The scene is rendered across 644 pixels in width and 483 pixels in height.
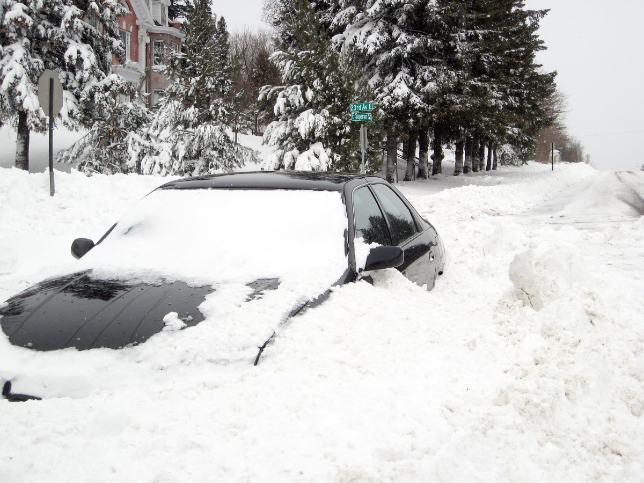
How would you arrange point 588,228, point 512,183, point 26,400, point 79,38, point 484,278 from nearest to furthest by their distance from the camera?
point 26,400 < point 484,278 < point 588,228 < point 79,38 < point 512,183

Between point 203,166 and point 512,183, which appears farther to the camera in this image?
point 512,183

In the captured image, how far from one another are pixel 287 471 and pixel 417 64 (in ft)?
72.7

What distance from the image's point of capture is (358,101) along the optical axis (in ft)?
56.2

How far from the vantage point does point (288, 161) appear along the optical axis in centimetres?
1717

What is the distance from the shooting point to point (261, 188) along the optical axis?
3662mm

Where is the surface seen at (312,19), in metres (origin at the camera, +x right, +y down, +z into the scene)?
(-0.30, -7.22, 16.70)

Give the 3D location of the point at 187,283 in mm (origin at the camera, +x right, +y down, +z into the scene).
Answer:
(-738, 228, 2822)

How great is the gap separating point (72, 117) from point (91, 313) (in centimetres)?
1938

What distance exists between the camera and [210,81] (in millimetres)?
19047

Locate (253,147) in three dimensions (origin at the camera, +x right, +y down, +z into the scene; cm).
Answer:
(-488, -668, 3672)

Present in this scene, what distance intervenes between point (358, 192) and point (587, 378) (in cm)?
193

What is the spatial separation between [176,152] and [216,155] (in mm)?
1496

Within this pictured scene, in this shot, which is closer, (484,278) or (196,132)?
(484,278)

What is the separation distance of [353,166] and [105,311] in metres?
14.9

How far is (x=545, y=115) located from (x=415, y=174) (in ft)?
48.6

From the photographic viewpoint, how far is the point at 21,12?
56.3 ft

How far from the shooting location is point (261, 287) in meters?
2.78

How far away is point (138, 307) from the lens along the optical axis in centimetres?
252

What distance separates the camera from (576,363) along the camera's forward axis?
2871 mm

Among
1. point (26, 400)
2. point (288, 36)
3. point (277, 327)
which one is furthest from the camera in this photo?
point (288, 36)

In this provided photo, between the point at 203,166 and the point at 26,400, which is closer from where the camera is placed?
the point at 26,400

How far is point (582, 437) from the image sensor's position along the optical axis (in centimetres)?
236
